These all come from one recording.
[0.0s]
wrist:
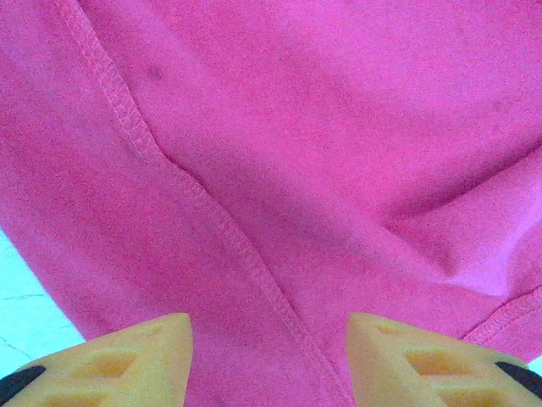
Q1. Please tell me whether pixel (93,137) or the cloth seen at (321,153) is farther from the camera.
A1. the cloth seen at (321,153)

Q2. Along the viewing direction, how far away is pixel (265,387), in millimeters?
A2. 132 millimetres

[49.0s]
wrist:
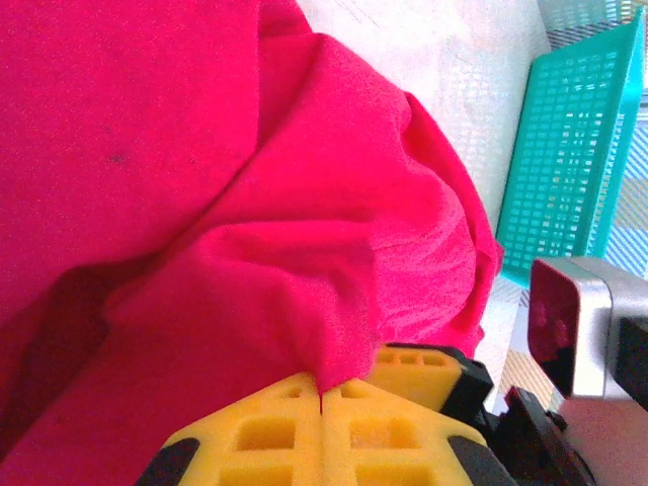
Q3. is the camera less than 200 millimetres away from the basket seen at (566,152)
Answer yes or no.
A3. no

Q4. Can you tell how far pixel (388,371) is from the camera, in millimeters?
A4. 176 millimetres

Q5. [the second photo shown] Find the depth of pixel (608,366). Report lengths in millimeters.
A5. 122 millimetres

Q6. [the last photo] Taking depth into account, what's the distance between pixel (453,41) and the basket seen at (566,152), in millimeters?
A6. 222 millimetres

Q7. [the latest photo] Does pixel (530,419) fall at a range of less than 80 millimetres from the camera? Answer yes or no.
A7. no

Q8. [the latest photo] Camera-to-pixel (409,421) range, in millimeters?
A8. 68 millimetres

